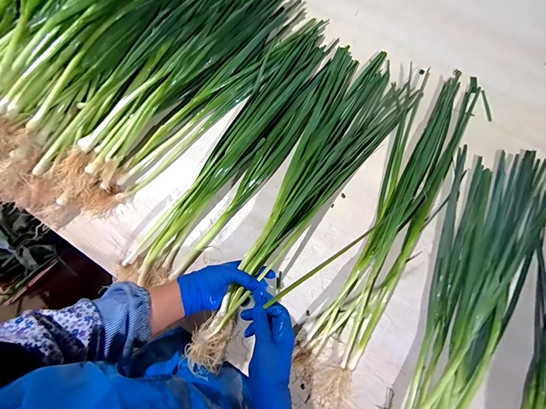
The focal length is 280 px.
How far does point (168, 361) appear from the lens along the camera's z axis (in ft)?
1.398

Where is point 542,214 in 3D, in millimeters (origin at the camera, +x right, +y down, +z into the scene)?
(520, 19, 544)

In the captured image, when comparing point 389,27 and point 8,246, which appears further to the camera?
point 8,246

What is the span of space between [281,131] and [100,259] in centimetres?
45.4

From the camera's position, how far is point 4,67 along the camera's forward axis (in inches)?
19.35

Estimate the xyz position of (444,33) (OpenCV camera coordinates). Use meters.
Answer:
(0.421, -0.420, 0.689)

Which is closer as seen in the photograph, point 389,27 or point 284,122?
point 284,122

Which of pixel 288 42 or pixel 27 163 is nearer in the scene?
pixel 27 163

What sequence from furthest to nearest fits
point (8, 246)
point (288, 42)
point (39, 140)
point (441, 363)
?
point (8, 246), point (288, 42), point (39, 140), point (441, 363)

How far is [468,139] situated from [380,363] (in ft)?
1.613

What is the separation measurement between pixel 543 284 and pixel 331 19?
732 millimetres

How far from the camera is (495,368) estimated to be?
50.4 centimetres

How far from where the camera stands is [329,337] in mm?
509

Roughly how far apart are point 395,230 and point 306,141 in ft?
0.836

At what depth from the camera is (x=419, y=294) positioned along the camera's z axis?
1.736 ft

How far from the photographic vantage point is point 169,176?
0.608m

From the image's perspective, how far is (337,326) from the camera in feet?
1.674

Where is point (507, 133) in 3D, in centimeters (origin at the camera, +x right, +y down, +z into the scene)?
(50.7, -15.5, 60.9)

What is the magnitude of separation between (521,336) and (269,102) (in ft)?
2.141

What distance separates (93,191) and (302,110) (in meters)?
0.475

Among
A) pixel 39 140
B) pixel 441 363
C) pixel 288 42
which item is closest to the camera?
pixel 441 363

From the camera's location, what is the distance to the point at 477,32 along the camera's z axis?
69.2 centimetres

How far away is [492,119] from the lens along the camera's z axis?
61.8cm
